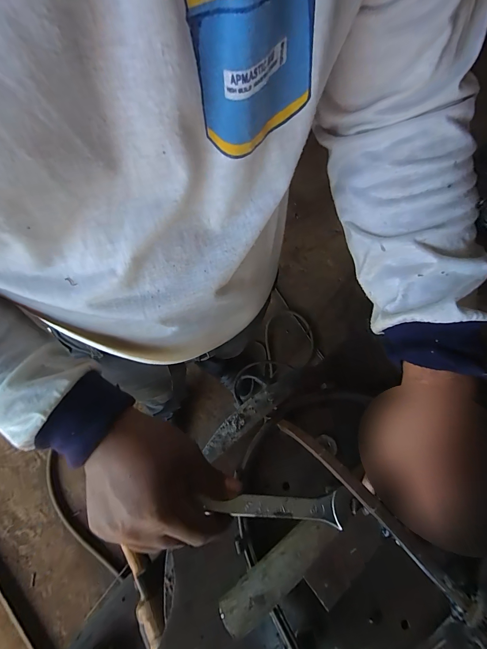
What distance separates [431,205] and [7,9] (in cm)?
24.3

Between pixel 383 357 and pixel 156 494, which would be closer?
pixel 156 494

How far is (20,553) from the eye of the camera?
1004mm

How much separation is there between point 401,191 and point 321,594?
0.295m

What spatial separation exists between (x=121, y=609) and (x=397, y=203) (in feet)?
2.485

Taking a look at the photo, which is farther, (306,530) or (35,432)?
(306,530)

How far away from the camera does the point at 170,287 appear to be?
236 millimetres

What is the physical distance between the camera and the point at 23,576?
0.979 metres

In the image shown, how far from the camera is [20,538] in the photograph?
3.341 feet

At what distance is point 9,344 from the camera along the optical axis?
0.252 metres

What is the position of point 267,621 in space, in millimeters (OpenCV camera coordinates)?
(23, 286, 306)

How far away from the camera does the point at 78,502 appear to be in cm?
106.7

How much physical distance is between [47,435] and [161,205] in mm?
191

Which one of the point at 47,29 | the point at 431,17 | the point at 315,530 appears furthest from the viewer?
the point at 315,530

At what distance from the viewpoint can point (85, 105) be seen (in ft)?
0.476

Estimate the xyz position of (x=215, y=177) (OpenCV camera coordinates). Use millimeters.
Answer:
(-17, -89, 193)

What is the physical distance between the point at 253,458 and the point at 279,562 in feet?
0.316

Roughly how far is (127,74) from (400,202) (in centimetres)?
18.8

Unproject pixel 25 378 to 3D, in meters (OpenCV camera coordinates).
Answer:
(-0.164, 0.041, 0.239)

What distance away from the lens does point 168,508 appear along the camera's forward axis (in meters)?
0.234

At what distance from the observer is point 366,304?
4.266 feet

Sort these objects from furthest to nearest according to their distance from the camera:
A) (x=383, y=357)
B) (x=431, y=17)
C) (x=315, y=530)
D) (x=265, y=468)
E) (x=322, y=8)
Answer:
(x=383, y=357), (x=265, y=468), (x=315, y=530), (x=431, y=17), (x=322, y=8)
